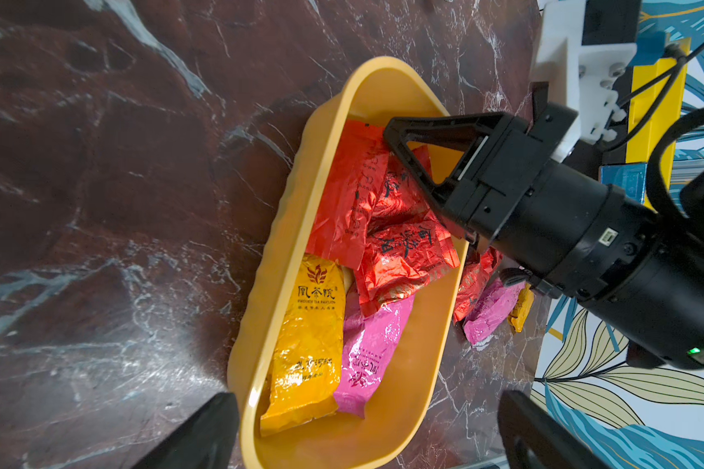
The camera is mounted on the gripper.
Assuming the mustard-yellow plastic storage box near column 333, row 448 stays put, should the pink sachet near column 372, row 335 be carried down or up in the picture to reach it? down
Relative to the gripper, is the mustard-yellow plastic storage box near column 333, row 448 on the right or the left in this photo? left
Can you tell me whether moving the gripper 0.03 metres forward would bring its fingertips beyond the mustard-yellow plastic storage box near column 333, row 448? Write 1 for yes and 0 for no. 0
